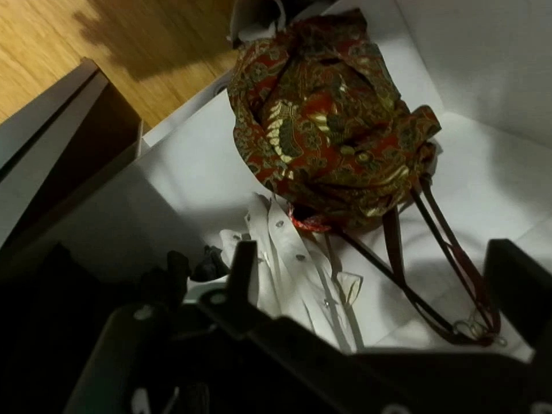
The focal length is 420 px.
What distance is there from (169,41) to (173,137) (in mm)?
451

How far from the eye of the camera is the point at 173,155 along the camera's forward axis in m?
0.962

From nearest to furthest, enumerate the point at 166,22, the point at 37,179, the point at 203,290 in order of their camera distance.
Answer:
the point at 37,179
the point at 203,290
the point at 166,22

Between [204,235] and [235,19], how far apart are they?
21.69 inches

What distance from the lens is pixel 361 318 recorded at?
0.741m

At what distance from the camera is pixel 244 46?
105.5cm

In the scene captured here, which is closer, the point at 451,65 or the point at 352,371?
the point at 352,371

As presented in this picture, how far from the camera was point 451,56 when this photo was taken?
866 millimetres

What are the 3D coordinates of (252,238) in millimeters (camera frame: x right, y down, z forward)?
(-50, 66, 894)

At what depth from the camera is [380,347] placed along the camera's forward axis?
2.223 feet

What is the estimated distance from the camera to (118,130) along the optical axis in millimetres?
1267

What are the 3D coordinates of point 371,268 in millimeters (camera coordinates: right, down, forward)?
(184, 118, 804)

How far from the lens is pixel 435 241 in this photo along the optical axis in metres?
0.762

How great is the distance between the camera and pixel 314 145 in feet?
2.391

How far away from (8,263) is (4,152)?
0.573 meters

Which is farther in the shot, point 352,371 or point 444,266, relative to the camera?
point 444,266

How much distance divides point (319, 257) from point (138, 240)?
1.594ft
